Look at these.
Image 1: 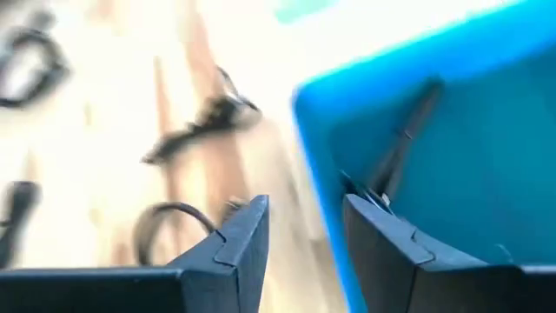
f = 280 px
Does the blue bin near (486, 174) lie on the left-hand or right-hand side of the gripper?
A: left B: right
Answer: B
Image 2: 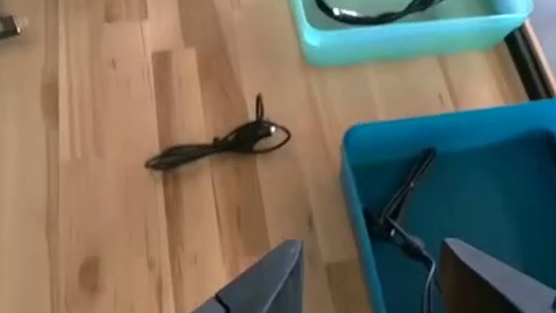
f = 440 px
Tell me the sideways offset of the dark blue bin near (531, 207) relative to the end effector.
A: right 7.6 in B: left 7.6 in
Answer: A
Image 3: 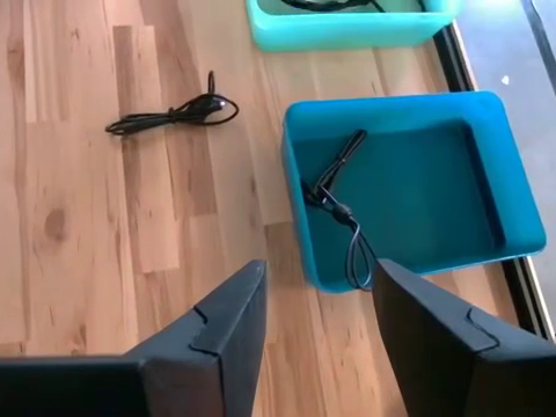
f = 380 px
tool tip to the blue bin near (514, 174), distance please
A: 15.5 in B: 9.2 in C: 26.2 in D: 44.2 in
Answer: A
